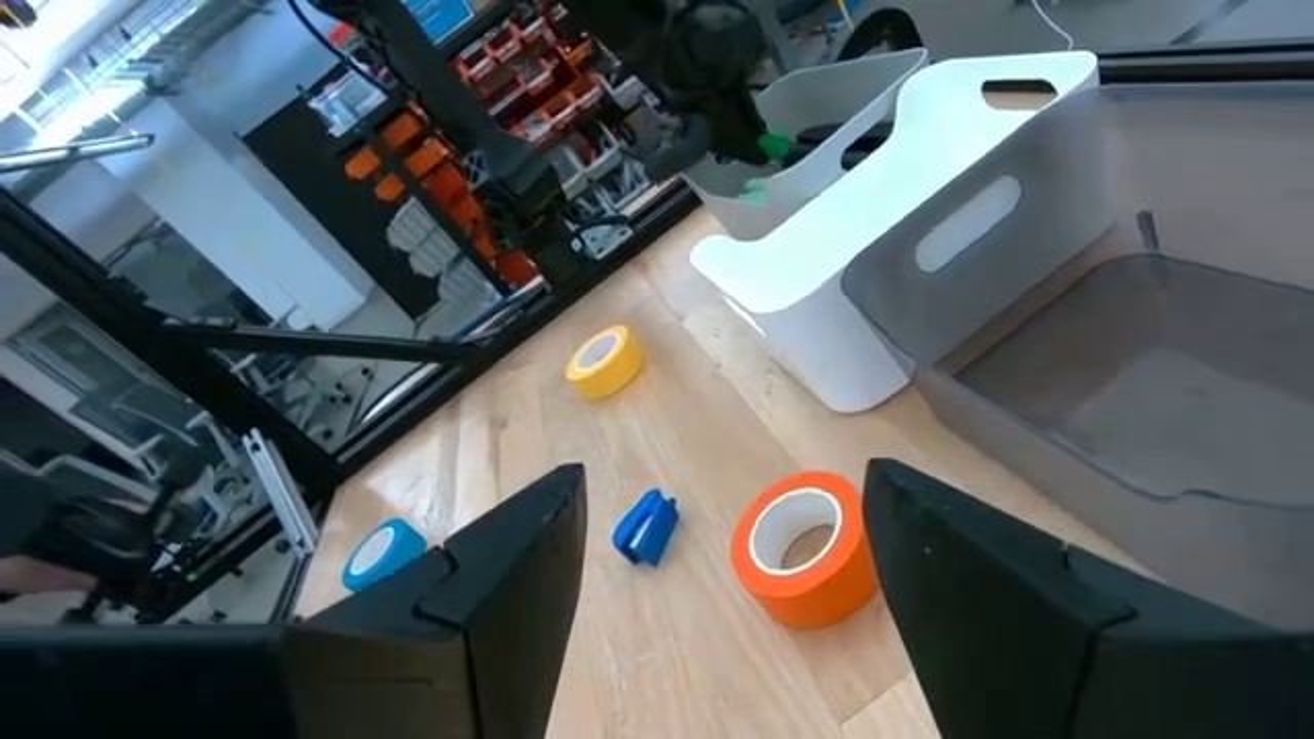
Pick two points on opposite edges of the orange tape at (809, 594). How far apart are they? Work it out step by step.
Physical size ≈ 6.4 cm
Edge pixels: (784, 479), (817, 627)
Size in the image = √((817 - 784)² + (627 - 479)²) = 152 px
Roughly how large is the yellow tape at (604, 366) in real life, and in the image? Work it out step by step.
Physical size ≈ 6.0 cm
Edge pixels: (575, 388), (635, 341)
Size in the image = √((635 - 575)² + (388 - 341)²) = 76 px
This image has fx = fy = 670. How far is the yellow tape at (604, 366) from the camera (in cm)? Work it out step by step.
Depth = focal length · physical size / size in the image = 670 · 6.0 / 76 = 52.9 cm
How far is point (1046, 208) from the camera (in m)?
0.303
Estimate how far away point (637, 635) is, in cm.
32.1
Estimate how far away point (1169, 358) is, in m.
0.260
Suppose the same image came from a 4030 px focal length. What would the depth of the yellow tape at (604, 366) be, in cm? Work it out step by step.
Depth = focal length · physical size / size in the image = 4030 · 6.0 / 76 = 318.2 cm
